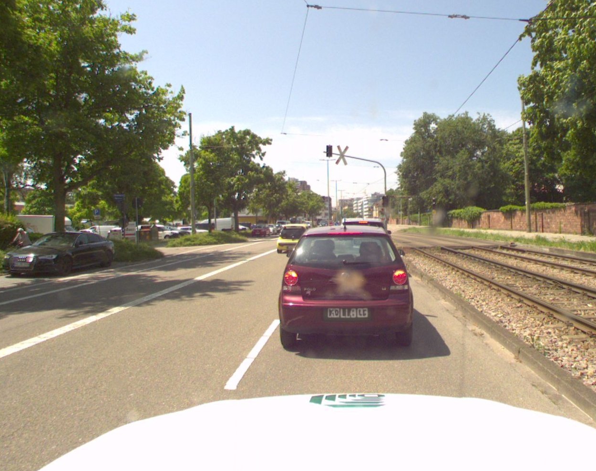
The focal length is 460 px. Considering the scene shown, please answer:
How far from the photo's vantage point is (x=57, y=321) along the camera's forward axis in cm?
778

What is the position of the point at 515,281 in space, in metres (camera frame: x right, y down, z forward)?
(5.36, 1.13, 10.90)

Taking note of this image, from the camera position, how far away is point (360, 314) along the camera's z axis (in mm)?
5193

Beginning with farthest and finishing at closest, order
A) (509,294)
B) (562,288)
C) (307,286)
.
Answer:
(562,288) → (509,294) → (307,286)

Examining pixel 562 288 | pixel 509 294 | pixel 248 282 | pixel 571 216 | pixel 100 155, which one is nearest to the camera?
pixel 509 294

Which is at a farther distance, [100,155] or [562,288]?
[100,155]

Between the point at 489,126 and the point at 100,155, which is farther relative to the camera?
the point at 489,126

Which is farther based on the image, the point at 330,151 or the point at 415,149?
the point at 415,149

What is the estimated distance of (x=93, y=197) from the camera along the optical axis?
37.5 meters

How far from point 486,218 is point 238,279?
41.9 meters

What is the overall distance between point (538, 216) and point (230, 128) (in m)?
32.0

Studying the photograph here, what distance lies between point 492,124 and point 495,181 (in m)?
9.10

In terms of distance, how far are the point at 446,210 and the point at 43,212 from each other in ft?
186

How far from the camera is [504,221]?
4244 cm

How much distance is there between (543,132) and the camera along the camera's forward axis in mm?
25792

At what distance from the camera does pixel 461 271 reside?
1281 cm

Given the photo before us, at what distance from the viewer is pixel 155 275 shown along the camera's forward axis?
14.7 metres

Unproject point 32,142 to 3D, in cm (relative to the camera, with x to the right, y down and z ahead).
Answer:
(-1069, -376, 1987)

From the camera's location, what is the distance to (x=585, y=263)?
14479mm

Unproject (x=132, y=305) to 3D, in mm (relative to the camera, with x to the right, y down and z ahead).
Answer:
(-2975, 1256, 8870)

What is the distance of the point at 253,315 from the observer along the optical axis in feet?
25.1

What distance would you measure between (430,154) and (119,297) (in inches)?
2565

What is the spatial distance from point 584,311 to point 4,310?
10420 millimetres
